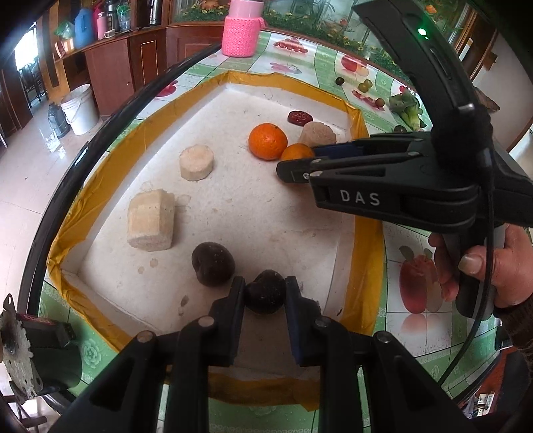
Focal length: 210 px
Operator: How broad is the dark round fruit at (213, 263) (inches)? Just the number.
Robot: 0.9
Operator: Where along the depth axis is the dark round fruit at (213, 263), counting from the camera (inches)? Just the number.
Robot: 4.5
